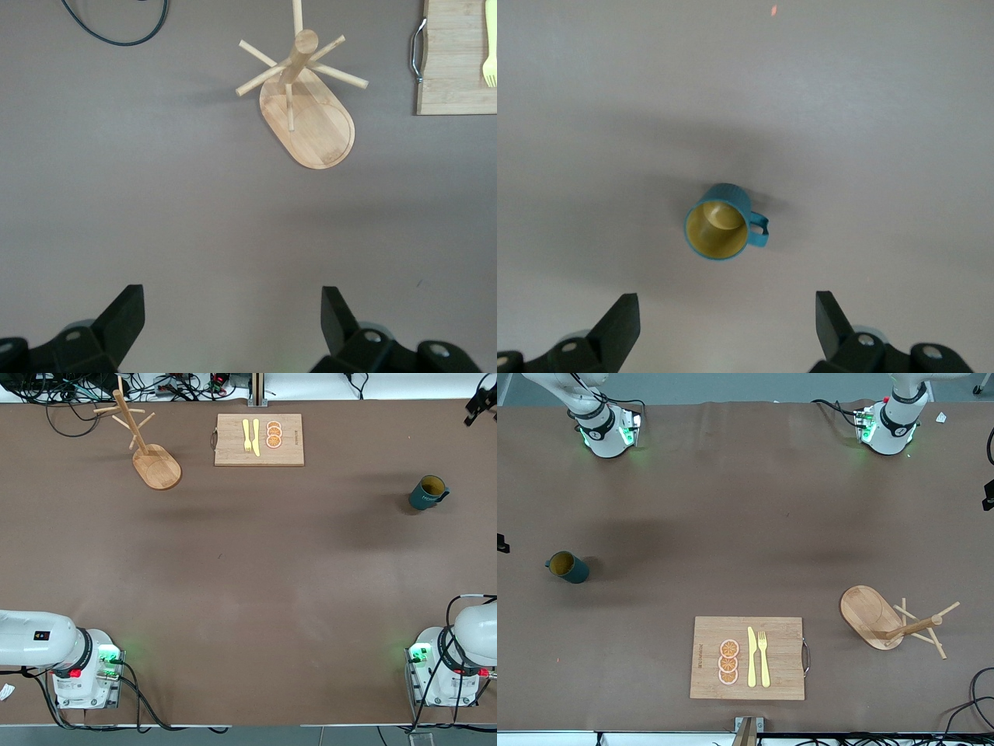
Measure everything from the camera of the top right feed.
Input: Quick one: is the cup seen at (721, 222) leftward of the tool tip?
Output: Yes
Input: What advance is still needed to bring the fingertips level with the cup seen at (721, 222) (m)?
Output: 0.295
